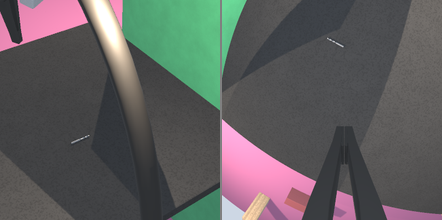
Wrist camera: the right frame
Query: So if I just push forward from here, do I pass within 50 mm of the drill bit?
a) Yes
b) No
Result: b
Query: Give the depth of the drill bit relative to the camera.
a) 206 mm
b) 104 mm
c) 405 mm
Result: c
